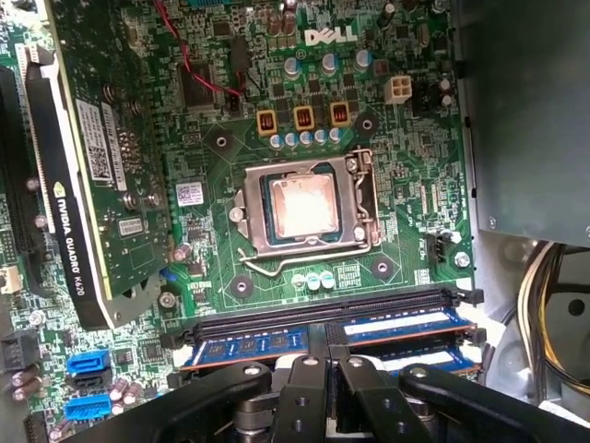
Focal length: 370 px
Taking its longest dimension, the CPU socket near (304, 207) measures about 72 millimetres.
